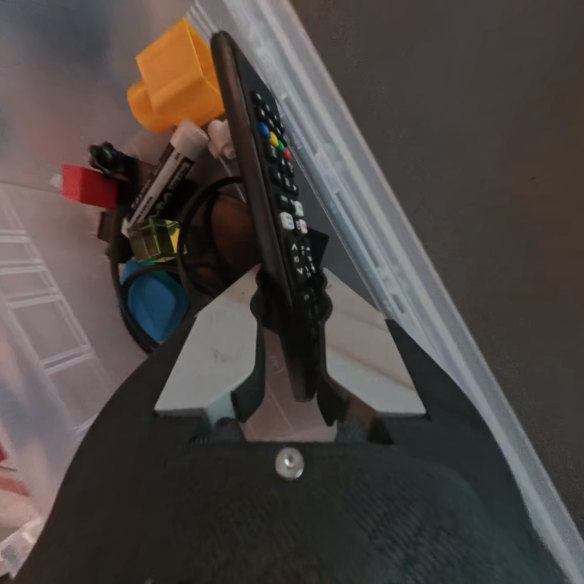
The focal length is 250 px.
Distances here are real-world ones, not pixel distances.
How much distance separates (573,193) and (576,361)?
8.9cm

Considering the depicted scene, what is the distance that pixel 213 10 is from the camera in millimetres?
159

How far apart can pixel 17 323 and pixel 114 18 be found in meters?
0.23

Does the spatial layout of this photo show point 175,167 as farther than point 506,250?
Yes

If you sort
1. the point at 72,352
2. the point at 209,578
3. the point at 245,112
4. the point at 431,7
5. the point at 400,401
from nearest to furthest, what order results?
1. the point at 209,578
2. the point at 400,401
3. the point at 245,112
4. the point at 431,7
5. the point at 72,352

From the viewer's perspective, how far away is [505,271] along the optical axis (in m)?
0.14

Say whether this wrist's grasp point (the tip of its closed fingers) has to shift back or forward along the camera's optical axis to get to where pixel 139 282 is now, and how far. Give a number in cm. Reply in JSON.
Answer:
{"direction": "forward", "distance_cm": 2.9}

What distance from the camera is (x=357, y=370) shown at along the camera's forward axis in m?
0.07

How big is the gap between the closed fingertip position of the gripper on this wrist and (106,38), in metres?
0.23

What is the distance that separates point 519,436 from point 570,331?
69 mm

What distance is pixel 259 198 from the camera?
0.351ft

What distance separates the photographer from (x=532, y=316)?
136mm

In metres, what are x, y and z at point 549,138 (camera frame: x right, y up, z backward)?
(0.128, 0.076, -0.122)

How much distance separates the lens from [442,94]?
0.13 metres

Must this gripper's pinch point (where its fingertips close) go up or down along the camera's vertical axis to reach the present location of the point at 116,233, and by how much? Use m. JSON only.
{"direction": "up", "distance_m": 0.030}

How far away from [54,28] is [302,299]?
0.985ft

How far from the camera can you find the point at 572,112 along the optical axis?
118 millimetres

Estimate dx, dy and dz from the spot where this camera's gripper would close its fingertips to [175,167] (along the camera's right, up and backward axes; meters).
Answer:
(-0.075, 0.065, -0.004)

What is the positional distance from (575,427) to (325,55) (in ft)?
0.85

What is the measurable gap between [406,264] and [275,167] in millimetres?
96

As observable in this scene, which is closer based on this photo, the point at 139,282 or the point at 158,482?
the point at 158,482

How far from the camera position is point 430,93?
0.437 ft

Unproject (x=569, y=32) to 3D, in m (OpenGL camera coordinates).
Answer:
(0.129, 0.121, -0.114)

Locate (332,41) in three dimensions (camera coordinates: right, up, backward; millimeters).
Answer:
(23, 146, -142)

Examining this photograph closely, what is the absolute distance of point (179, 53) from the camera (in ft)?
0.44

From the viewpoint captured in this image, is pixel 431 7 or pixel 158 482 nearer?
pixel 158 482

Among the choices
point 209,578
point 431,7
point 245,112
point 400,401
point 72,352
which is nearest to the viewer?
point 209,578
